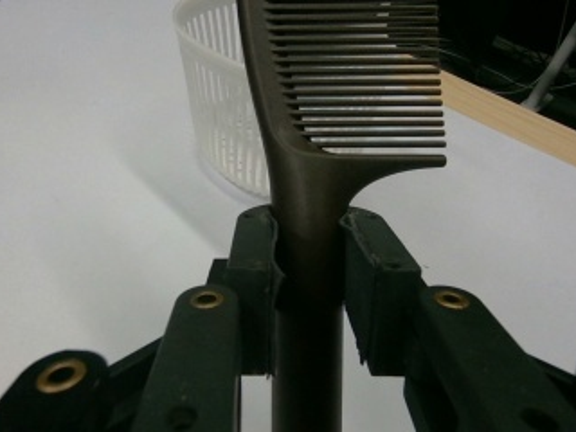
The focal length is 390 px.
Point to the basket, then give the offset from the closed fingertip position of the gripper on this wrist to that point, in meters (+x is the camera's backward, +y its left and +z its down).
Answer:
(216,107), offset (-0.119, 0.047, -0.071)

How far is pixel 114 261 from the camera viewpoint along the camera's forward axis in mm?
224

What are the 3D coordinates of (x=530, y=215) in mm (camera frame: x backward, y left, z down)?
(-272, -165, -1)

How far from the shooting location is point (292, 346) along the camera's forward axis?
0.305ft

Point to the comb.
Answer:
(317, 116)

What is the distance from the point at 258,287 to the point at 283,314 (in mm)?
23

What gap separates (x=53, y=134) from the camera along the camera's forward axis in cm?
29.4

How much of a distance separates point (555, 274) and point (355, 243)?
8.54 inches

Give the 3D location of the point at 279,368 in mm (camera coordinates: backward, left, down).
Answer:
(-95, 2, 37)

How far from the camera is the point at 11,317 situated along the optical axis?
19.8 cm

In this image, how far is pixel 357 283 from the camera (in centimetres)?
8.3

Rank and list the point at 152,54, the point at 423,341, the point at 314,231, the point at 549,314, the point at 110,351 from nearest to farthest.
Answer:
the point at 423,341 → the point at 314,231 → the point at 110,351 → the point at 549,314 → the point at 152,54

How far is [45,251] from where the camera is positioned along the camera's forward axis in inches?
8.87

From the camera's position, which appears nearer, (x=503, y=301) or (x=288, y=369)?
(x=288, y=369)

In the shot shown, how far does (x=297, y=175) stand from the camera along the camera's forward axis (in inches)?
3.56

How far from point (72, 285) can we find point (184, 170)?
0.11m

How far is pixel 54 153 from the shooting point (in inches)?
11.02

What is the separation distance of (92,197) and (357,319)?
0.23 m
